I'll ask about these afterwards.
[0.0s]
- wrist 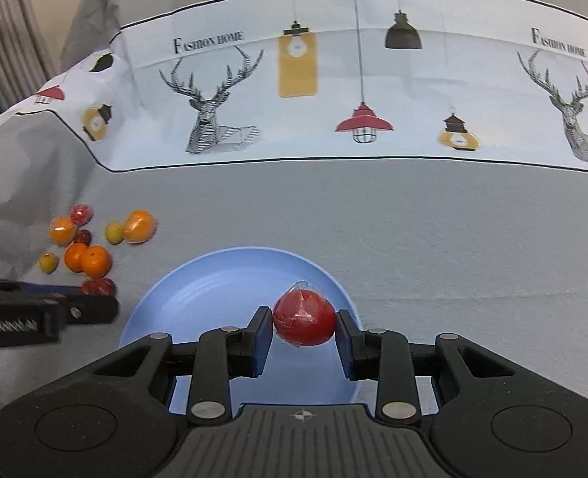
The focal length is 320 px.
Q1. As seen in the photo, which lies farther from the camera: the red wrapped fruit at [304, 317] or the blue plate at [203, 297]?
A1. The blue plate.

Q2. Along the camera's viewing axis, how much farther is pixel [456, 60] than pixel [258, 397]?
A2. 177mm.

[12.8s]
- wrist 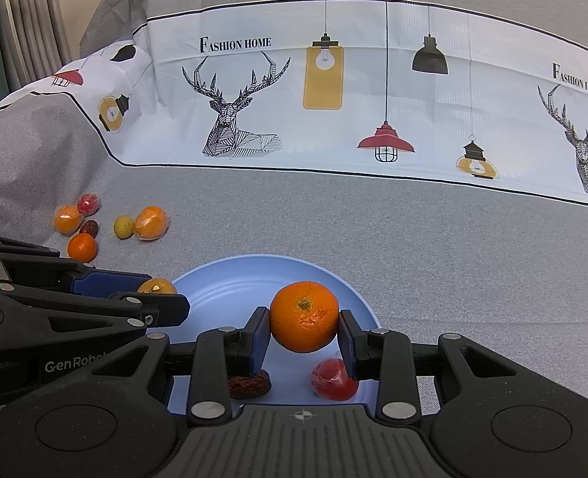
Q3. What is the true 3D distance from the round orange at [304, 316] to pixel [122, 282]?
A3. 113mm.

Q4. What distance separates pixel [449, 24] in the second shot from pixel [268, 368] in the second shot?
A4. 538mm.

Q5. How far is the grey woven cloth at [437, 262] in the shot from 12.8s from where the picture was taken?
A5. 299mm.

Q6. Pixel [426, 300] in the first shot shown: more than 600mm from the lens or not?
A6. No.

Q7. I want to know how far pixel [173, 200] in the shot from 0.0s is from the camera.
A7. 406mm.

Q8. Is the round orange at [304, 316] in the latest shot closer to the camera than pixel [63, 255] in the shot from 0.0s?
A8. Yes.

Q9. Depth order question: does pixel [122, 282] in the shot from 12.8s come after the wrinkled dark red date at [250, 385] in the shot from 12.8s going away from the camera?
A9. No.

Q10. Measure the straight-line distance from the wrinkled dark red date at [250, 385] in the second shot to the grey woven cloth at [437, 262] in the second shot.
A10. 211mm.

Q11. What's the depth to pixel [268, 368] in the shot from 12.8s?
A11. 233mm.

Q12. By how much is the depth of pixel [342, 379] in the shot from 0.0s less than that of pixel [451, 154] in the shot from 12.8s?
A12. 207mm.

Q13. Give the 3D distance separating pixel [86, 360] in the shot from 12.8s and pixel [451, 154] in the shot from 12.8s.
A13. 478mm.

